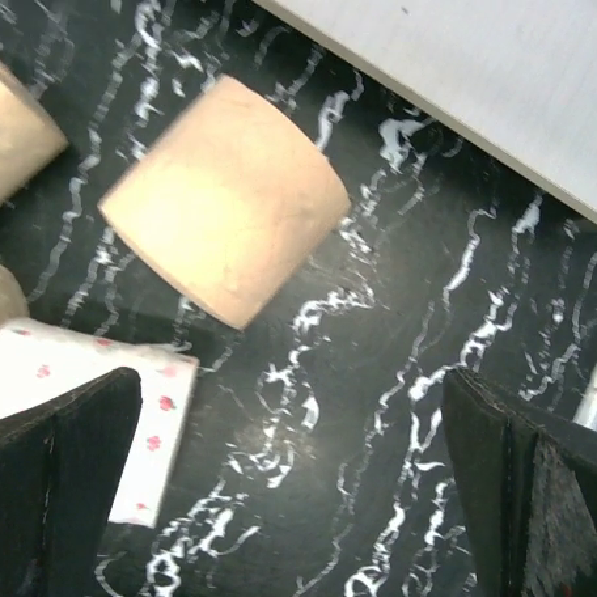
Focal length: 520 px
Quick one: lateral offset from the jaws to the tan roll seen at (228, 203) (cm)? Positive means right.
-4
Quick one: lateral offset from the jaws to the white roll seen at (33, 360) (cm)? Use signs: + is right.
-15
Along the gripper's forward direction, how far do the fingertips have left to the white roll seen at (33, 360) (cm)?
8
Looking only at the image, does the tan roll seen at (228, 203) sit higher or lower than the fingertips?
higher
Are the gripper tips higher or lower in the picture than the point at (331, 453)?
higher
